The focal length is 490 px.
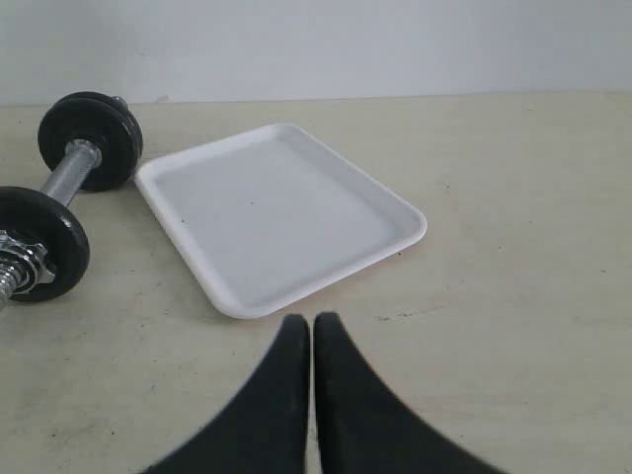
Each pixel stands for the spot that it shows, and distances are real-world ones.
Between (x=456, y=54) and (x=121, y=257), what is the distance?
1.532 feet

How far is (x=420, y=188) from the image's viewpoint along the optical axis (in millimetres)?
476

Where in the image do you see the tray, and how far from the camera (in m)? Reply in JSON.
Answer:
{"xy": [281, 211], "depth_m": 0.450}

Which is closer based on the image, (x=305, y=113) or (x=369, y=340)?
(x=369, y=340)

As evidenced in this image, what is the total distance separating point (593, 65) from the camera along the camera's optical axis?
62.4 centimetres

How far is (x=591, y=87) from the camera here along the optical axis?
0.64 metres

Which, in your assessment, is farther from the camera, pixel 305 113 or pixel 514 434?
pixel 305 113

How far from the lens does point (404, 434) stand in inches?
2.69

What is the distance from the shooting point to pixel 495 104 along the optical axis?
24.59 inches

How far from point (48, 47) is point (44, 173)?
8.22 inches

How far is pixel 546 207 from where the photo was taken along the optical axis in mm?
442

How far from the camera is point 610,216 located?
1.407ft

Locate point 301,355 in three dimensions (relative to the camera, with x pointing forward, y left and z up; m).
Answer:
(0.094, 0.002, -0.027)

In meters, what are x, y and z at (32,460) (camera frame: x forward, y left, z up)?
(0.271, 0.156, -0.135)

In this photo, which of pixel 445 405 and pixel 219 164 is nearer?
pixel 445 405

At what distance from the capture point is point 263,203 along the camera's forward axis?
1.513ft

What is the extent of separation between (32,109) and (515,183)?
621 mm

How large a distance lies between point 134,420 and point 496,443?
0.21 metres

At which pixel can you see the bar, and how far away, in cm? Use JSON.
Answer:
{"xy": [69, 171], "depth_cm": 42.6}
